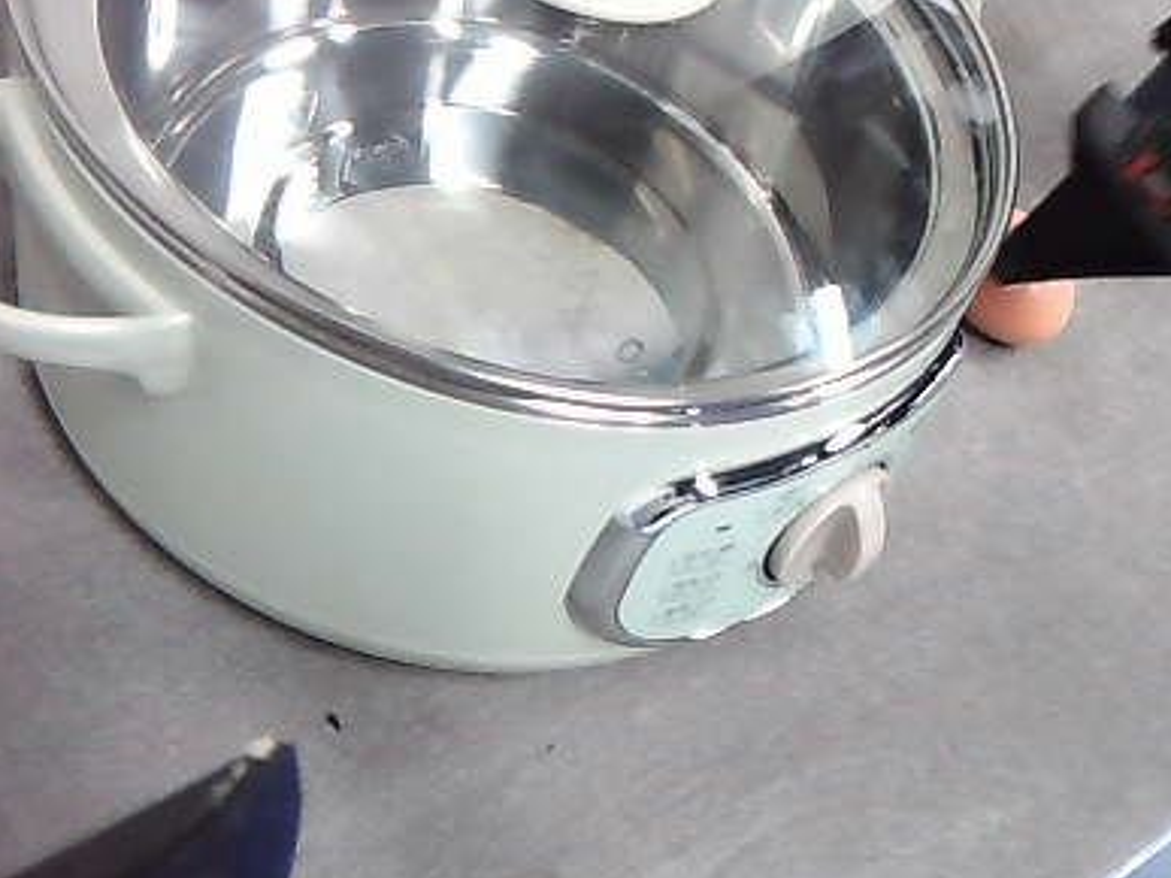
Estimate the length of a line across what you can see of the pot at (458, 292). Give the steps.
Real size ≈ 21.3 cm
Edges: (9, 17), (941, 377)
Size in the image = √((941 − 9)² + (377 − 17)²) = 999 px
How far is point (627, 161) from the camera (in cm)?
45.2
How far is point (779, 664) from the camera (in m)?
0.42
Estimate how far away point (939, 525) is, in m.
0.47
